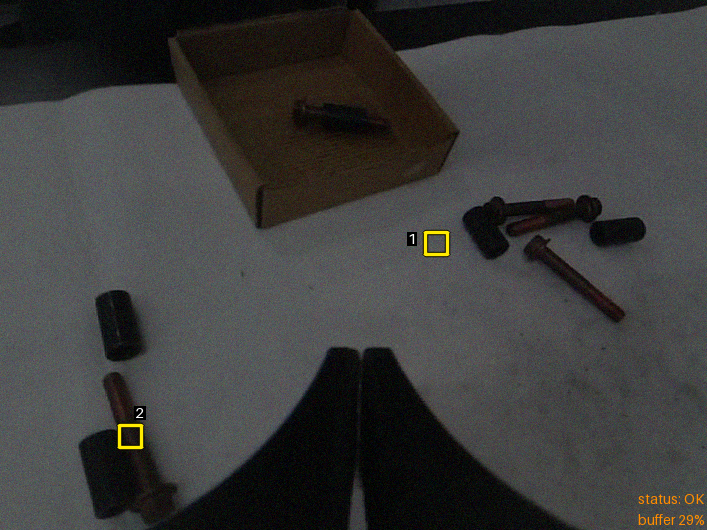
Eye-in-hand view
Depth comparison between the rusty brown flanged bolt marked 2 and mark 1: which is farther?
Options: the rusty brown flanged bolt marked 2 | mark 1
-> mark 1
